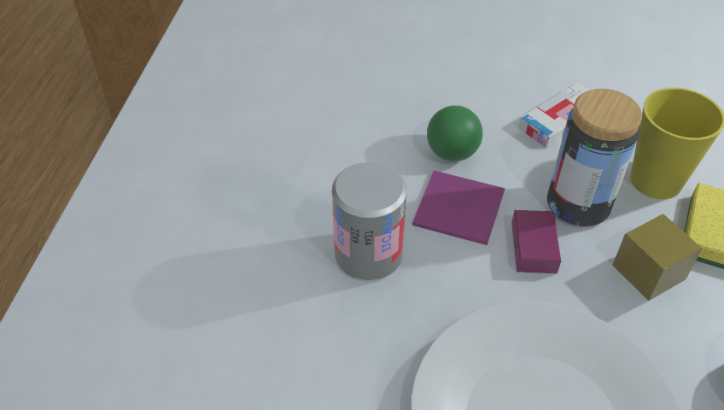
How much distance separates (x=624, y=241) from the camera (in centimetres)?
79.0

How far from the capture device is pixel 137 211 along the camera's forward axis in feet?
2.876

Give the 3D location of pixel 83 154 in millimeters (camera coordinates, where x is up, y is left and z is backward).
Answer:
(144, 792, -2176)

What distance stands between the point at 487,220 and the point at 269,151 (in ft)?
0.918

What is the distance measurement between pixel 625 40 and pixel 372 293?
0.569m

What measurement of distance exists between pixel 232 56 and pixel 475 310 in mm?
516

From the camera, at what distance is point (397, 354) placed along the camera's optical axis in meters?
0.752

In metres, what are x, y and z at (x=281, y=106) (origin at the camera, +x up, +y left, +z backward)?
(0.128, 0.105, -0.997)

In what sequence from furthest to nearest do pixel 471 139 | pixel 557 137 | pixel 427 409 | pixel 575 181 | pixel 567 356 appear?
pixel 557 137 > pixel 471 139 > pixel 575 181 > pixel 567 356 > pixel 427 409

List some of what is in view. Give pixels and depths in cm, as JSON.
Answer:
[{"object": "jar", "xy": [593, 156], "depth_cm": 77.6}, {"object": "block", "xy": [535, 242], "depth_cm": 81.5}]

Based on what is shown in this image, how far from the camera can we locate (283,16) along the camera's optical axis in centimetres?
113.1

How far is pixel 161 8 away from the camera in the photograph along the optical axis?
6.575 feet

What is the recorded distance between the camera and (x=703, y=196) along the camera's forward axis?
0.857 meters

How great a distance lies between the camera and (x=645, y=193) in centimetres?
89.0

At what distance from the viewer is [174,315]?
782 millimetres

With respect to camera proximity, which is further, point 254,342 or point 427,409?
point 254,342

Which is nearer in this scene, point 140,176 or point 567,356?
point 567,356

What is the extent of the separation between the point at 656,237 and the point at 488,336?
20.3 cm
